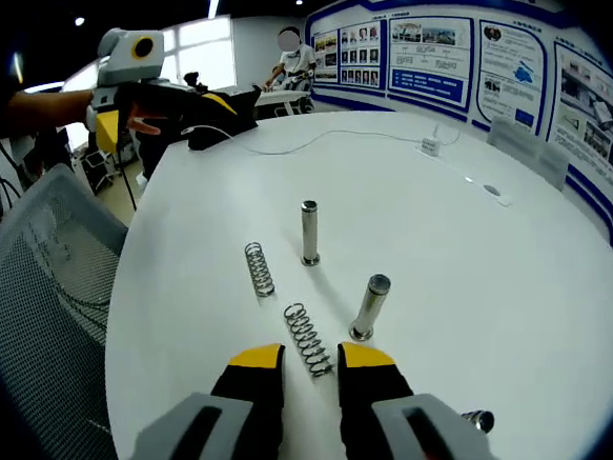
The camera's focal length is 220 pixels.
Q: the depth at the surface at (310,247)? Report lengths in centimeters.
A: 18 centimeters or so.
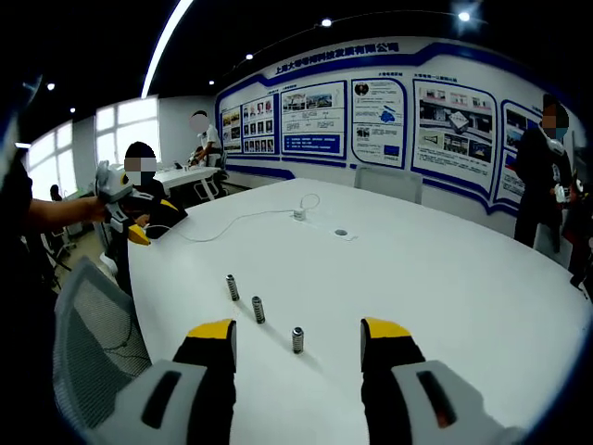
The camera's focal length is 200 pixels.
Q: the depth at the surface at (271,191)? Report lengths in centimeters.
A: 107 centimeters or so.
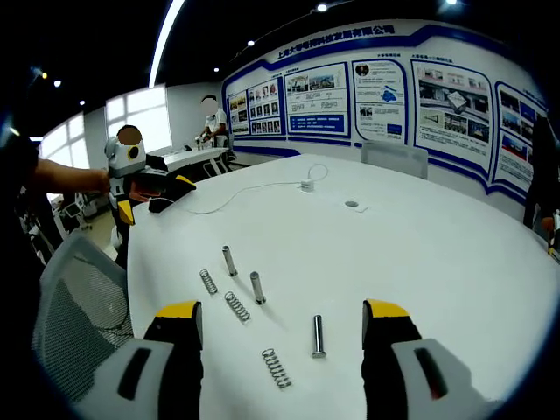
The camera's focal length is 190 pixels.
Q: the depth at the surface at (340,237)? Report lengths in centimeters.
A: 38 centimeters or so.
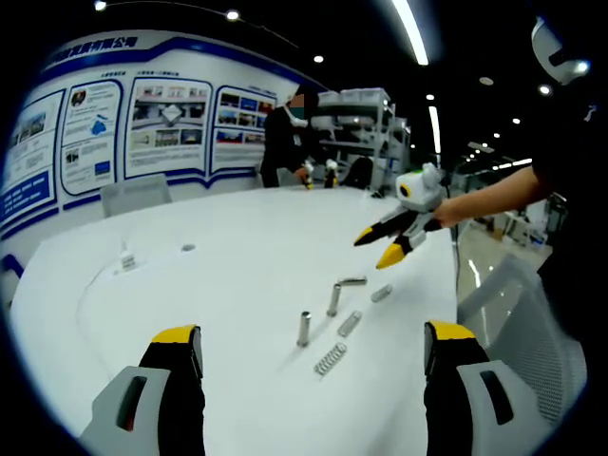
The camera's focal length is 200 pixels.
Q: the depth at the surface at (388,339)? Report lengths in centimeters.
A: 26 centimeters or so.
